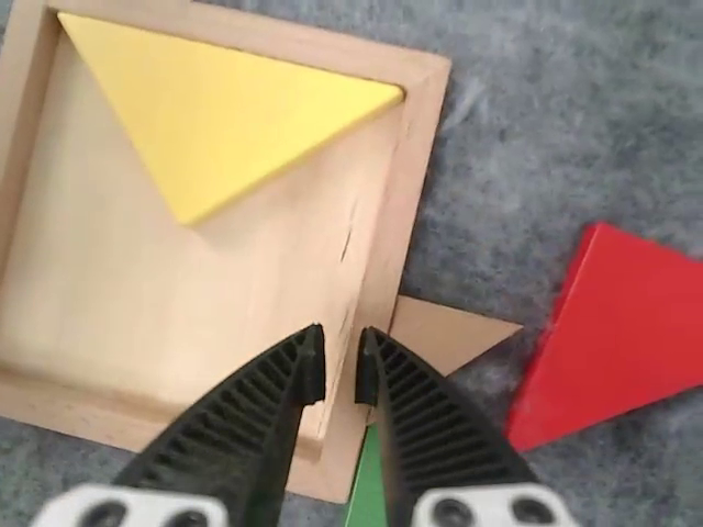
- Can you tell how far the surface at <30, 443> is from the camera (cm)? Reply in plain English.
- The surface at <30, 443> has a depth from the camera of 14.7 centimetres.
- What's the distance from my viewpoint to the surface at <583, 423> (cm)? Reply in plain English.
- The range from the camera to the surface at <583, 423> is 13.3 centimetres.
- How far into the scene is the surface at <490, 303>, counting from the camera (cm)? Reply in plain English.
- Looking through the camera, the surface at <490, 303> is about 14.0 centimetres away.
- Based on this photo, what's the distance between the surface at <639, 143> and the surface at <490, 303> (cm)? Reply in plain English.
- The vector from the surface at <639, 143> to the surface at <490, 303> has a length of 6.1 centimetres.
- i need the depth for the surface at <81, 267>
(in cm) Reply in plain English.
- The depth of the surface at <81, 267> is 14.6 centimetres.
- what depth is the surface at <443, 262> at
(in cm) Reply in plain English.
- From the viewpoint of this photo, the surface at <443, 262> is 14.1 centimetres away.
- Give me the depth of the surface at <639, 143>. (in cm) Reply in plain English.
- The camera sees the surface at <639, 143> at a depth of 13.8 centimetres.
